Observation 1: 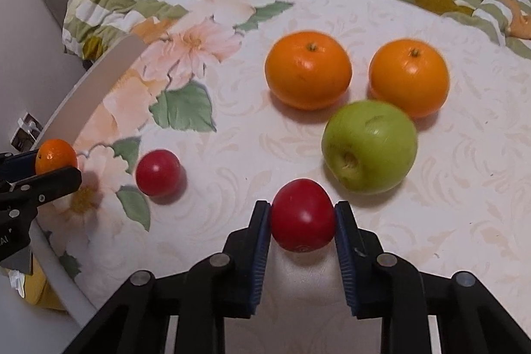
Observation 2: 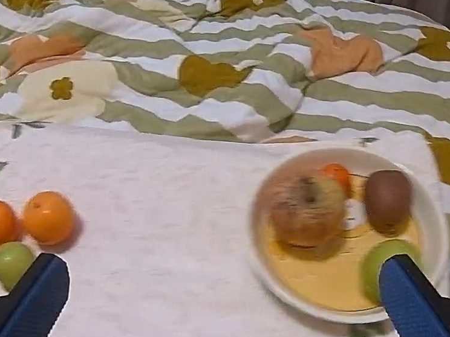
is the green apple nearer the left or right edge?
left
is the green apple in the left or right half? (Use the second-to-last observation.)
right
